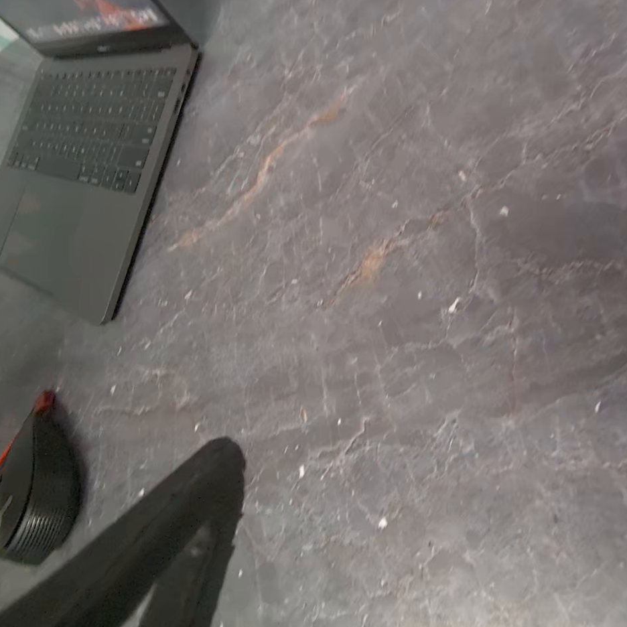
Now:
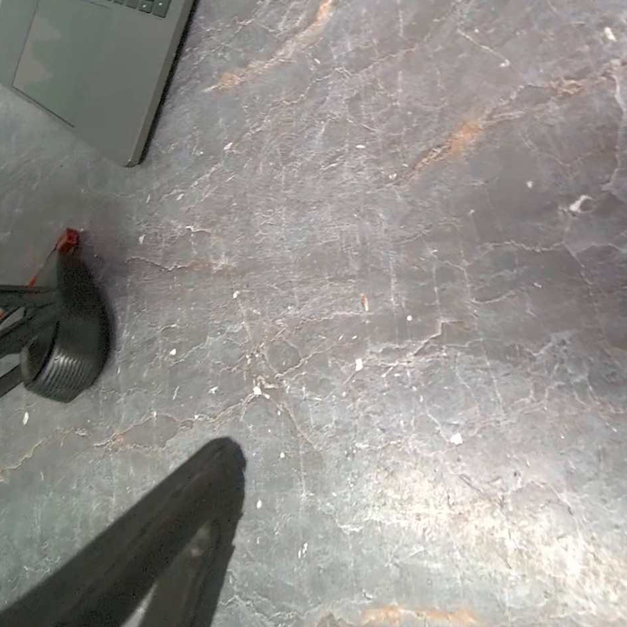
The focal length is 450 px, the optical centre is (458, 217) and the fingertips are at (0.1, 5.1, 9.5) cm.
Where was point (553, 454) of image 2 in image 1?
[456, 519]
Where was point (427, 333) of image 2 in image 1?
[354, 432]
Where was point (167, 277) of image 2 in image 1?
[135, 421]
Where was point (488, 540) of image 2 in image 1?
[413, 612]
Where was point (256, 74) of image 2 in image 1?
[210, 231]
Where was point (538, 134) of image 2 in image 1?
[422, 256]
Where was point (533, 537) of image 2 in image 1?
[447, 600]
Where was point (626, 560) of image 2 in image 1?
[517, 601]
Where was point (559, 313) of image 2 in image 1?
[449, 396]
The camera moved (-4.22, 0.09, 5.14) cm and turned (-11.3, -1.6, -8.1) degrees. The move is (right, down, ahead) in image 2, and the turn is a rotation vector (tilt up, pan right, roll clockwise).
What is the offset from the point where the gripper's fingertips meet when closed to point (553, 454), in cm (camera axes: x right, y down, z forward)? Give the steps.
Same point in image 1: (456, 519)
Lens distortion: small
Without the rotation = (456, 519) rotated by (11.3, 1.6, 8.1) degrees = (436, 402)
Disparity in x = 436 - 553 = -117 px
Pixels from centre = 436 - 458 = -22 px
Depth = (focal length * move right - pixels from centre * move ahead) / disparity = (450 * (-4.22) - (-22) * 5.14) / (-117) = (-1899 - (-113.08)) / (-117) = -1785.92 / (-117) = 15.3 cm
Right of the camera ≈ 3.2 cm
Down from the camera ≈ 7.5 cm
From the fingertips = (right, down, depth) - fingertips = (3.2, 7.5, 15.3) - (0.1, 5.1, 9.5) = (3.1, 2.4, 5.8) cm
Between the fingers? no
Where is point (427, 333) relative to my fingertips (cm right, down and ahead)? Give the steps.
Same point in image 1: (354, 432)
Lens distortion: small
Without the rotation = (354, 432) rotated by (11.3, 1.6, 8.1) degrees = (352, 316)
Disparity in x = 352 - 427 = -75 px
Pixels from centre = 352 - 458 = -106 px
Depth = (focal length * move right - pixels from centre * move ahead) / disparity = (450 * (-4.22) - (-106) * 5.14) / (-75) = (-1899 - (-544.84)) / (-75) = -1354.16 / (-75) = 18.1 cm
Right of the camera ≈ -1.2 cm
Down from the camera ≈ 4.3 cm
From the fingertips = (right, down, depth) - fingertips = (-1.2, 4.3, 18.1) - (0.1, 5.1, 9.5) = (-1.3, -0.8, 8.6) cm
Between the fingers? no
